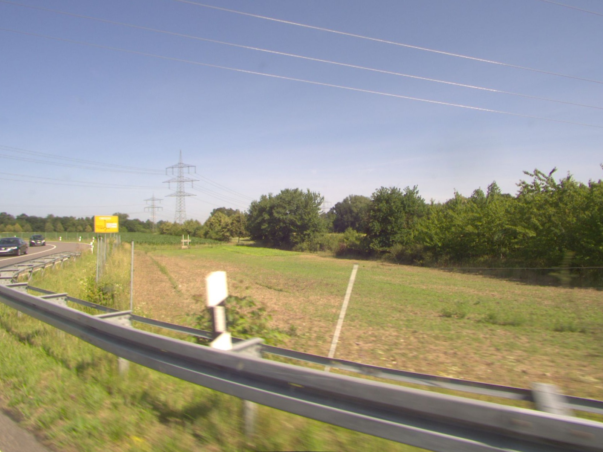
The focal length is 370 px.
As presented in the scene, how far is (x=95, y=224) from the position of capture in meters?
59.6

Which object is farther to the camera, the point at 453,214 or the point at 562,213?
the point at 453,214

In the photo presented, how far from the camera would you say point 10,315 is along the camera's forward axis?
6677 mm

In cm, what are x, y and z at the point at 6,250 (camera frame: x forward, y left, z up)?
(2820, 2280, -181)

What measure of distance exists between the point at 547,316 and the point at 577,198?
44.1 ft

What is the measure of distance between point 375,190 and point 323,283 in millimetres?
21606

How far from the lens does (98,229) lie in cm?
6026

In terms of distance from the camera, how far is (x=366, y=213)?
39.7 metres

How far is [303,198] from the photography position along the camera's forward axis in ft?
184

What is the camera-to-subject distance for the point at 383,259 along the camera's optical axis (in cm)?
3628

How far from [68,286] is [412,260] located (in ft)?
83.3

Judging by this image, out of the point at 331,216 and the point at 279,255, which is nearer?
the point at 279,255

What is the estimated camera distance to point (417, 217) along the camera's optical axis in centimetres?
3900

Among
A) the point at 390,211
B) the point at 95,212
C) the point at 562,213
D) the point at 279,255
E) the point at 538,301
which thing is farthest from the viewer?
the point at 95,212

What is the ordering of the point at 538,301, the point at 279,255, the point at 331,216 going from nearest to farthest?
the point at 538,301 < the point at 279,255 < the point at 331,216

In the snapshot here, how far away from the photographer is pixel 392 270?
1010 inches

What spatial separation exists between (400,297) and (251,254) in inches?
1344

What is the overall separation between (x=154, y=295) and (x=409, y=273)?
49.6ft

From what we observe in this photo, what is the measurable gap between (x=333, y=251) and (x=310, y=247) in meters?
6.66

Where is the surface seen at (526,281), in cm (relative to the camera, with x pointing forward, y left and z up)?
(1985, -1195, -282)

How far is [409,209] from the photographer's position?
3666cm

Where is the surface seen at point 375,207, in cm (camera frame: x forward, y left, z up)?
(3700, -737, 178)

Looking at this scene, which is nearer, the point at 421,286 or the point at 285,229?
the point at 421,286
